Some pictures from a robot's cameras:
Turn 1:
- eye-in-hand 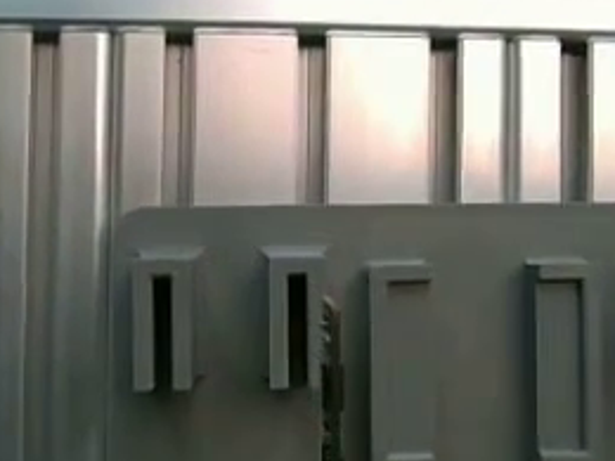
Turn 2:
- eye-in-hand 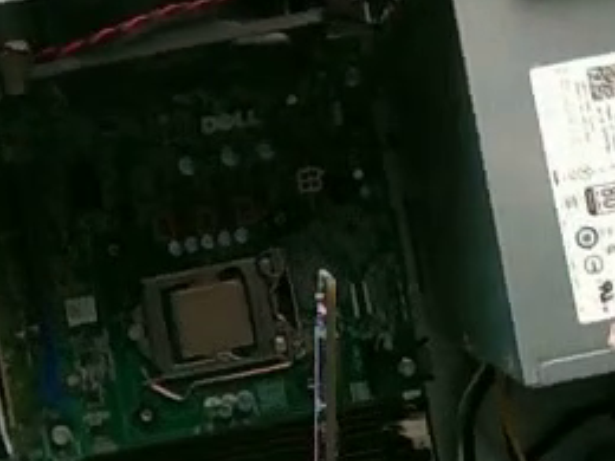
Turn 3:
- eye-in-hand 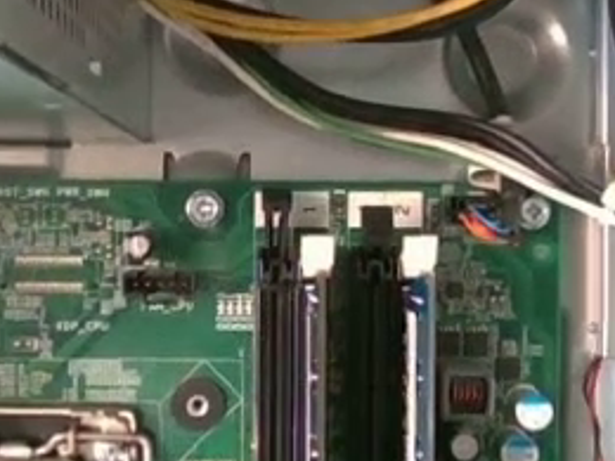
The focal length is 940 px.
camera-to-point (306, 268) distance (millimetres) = 187
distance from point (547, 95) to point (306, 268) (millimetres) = 75
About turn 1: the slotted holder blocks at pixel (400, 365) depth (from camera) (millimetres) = 266
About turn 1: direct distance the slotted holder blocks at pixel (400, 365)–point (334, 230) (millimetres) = 43
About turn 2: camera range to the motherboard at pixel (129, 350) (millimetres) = 413
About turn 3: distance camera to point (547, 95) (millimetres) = 219
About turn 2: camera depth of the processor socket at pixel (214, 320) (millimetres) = 411
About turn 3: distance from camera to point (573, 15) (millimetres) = 218
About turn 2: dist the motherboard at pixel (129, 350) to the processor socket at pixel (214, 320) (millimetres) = 41
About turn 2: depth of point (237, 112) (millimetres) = 417
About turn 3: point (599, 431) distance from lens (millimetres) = 212
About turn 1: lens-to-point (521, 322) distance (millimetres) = 277
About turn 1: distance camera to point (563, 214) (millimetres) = 278
